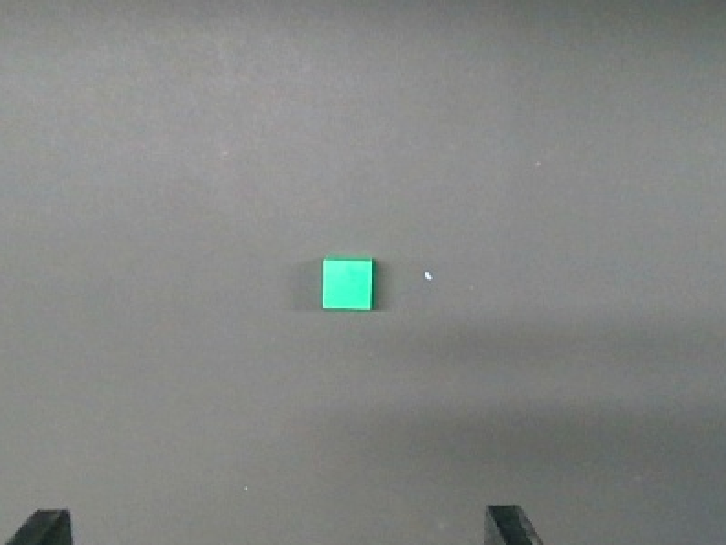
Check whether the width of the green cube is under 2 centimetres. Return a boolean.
False

